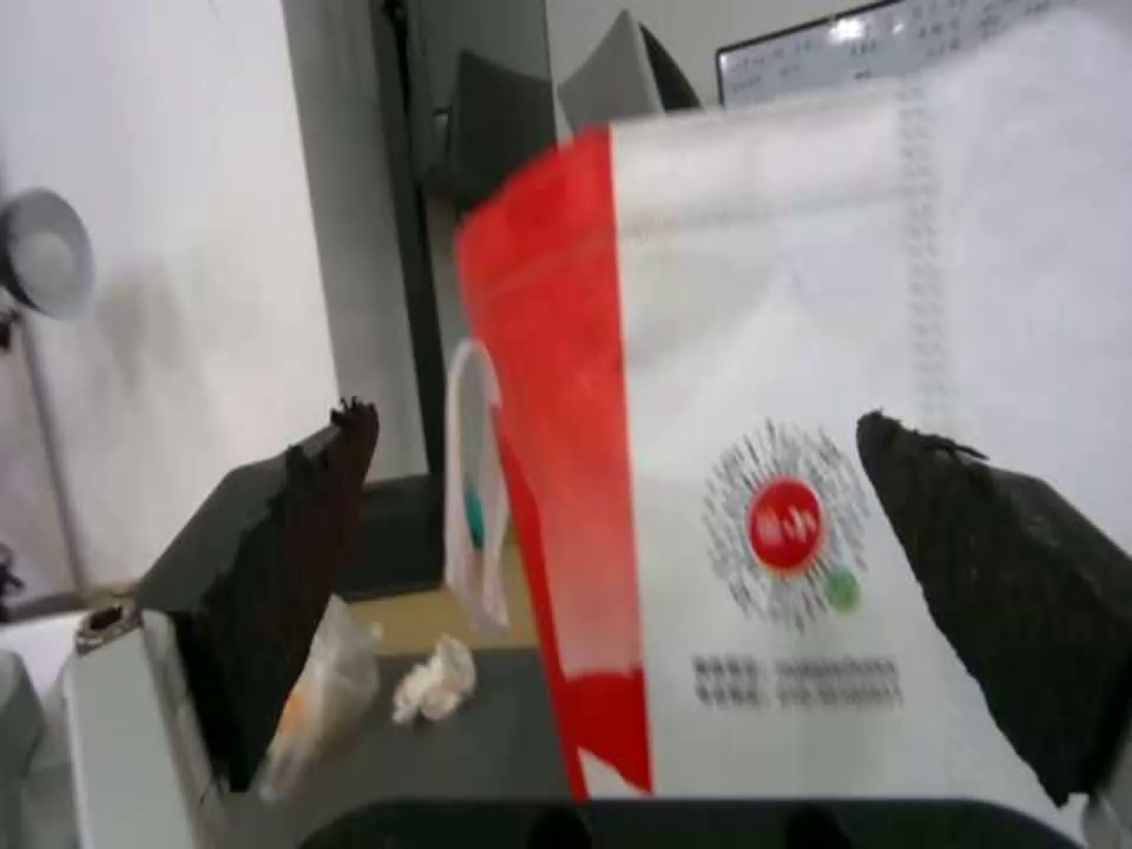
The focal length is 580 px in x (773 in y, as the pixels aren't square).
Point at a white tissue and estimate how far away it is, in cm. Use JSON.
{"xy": [438, 685], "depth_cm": 50.3}
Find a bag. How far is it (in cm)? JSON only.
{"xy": [336, 688], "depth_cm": 47.8}
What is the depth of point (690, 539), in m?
0.18
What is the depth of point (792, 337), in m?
0.17
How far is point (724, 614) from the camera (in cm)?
17.9
